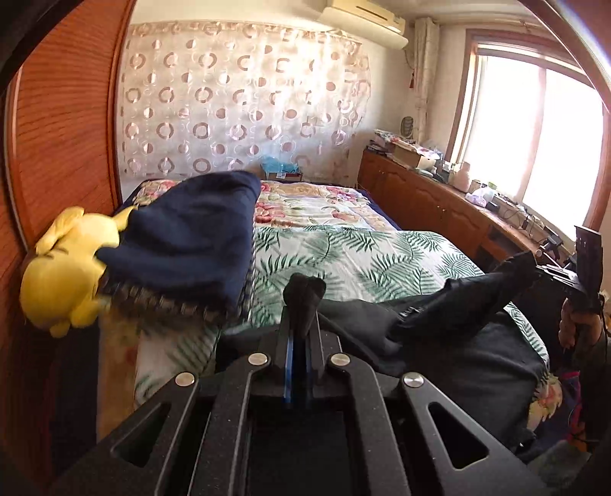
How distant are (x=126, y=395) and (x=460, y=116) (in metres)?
2.50

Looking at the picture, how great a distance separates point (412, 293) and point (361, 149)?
2137mm

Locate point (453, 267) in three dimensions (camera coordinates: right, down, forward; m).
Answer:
(0.335, 0.022, 0.440)

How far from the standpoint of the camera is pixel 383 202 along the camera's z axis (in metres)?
1.98

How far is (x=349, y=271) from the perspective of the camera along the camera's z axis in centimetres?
37.6

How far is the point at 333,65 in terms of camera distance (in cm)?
154.8

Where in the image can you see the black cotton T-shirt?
(451, 343)

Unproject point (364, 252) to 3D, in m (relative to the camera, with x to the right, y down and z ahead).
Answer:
(0.120, -0.010, 0.431)

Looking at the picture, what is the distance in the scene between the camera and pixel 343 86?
66.48 inches

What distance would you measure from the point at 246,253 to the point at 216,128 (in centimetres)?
184.6

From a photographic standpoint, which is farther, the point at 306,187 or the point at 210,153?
the point at 210,153

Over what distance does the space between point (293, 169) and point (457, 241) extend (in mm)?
1432

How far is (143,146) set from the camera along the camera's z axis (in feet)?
4.91

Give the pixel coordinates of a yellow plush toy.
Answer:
[65, 271]

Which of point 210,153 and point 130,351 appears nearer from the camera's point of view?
point 130,351

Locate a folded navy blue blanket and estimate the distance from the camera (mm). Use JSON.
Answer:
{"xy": [191, 244], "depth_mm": 250}

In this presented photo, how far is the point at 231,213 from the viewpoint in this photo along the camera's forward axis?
0.30 metres

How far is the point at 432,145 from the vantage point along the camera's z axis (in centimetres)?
176.8

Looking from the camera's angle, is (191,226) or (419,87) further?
(419,87)

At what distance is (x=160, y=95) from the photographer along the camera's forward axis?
1303 mm
